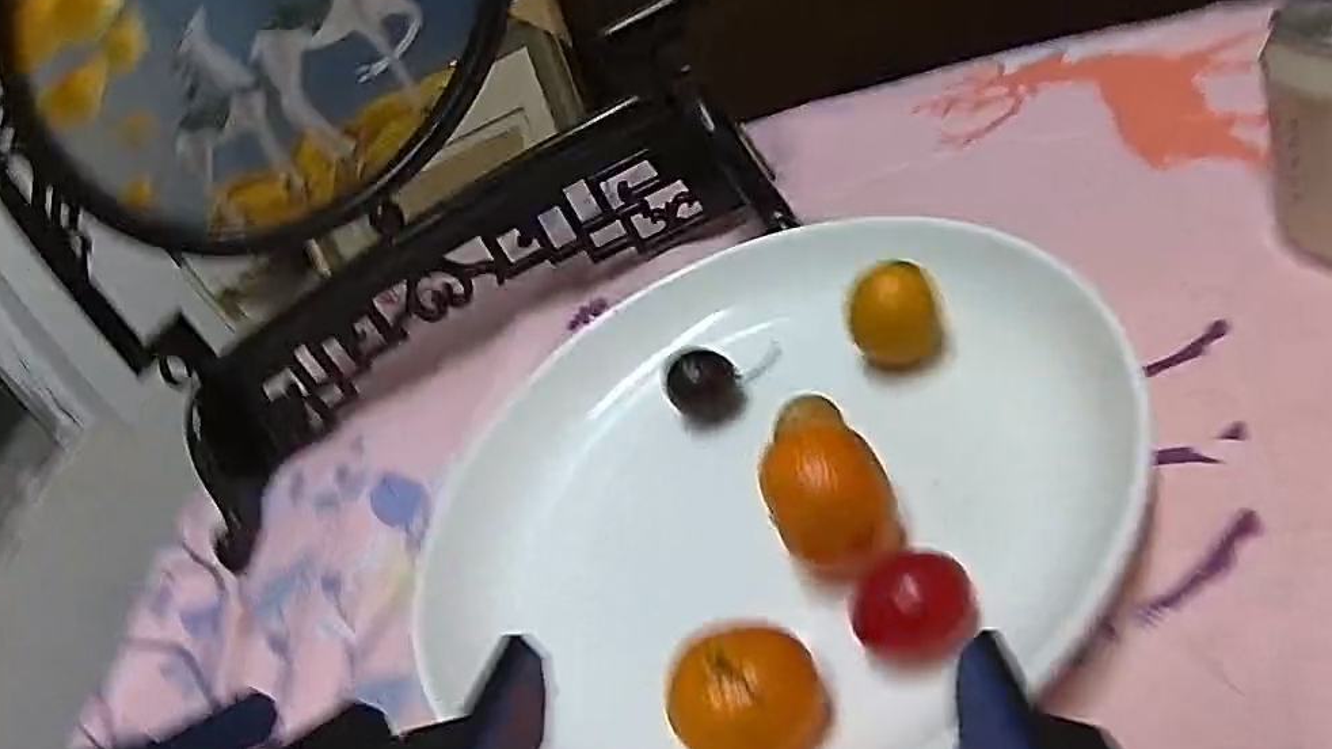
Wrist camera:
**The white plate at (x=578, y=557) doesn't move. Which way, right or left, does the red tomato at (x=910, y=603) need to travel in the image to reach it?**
left

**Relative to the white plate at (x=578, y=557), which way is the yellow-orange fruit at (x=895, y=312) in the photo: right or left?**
right

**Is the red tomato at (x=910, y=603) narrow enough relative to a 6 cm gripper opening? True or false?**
True

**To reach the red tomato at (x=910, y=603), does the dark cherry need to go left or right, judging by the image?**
right

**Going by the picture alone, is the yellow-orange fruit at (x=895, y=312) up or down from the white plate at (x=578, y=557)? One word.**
up

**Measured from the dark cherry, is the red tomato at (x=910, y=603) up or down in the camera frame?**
down

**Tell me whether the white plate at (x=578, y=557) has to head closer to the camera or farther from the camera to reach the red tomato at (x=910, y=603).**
closer

